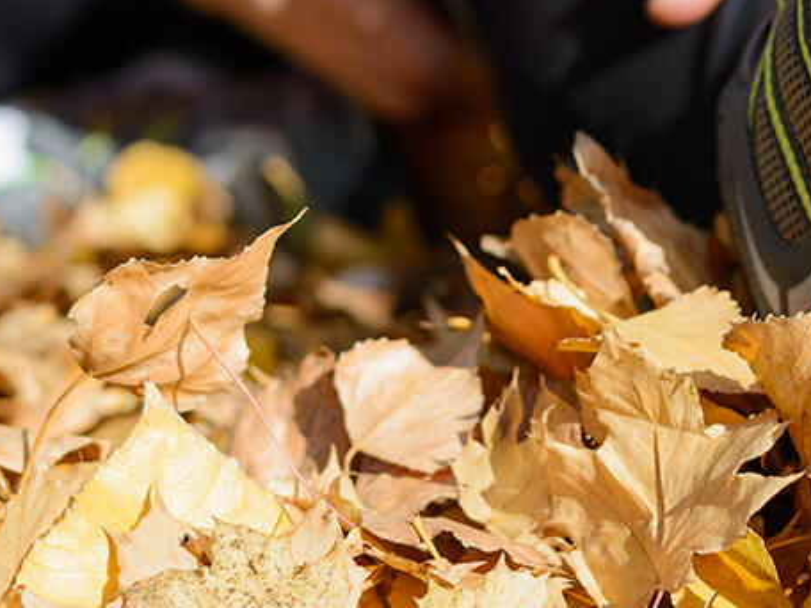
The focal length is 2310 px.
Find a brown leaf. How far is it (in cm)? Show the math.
Pixel: (651, 480)
Edge pixels: (628, 601), (674, 376)
Size in the image = sqrt((674 - 628)**2 + (601 - 376)**2) = 230 px
True size ~ 5.7 cm
Distance = focal length * true size / size in the image = 2310 * 5.7 / 230 = 57.2 cm
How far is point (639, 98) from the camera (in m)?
0.74
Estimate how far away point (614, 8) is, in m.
0.76
